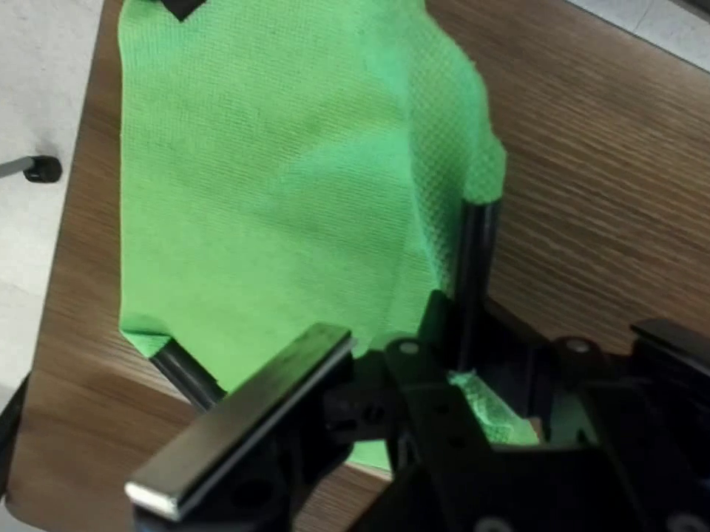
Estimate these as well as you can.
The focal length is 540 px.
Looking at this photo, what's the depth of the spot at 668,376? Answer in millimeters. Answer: About 113 millimeters
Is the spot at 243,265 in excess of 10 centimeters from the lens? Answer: Yes
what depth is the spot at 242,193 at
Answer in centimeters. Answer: About 25.8 centimeters
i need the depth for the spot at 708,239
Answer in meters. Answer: About 0.256 meters
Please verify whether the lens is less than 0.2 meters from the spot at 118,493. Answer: No
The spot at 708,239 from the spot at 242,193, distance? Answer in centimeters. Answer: About 22.4 centimeters
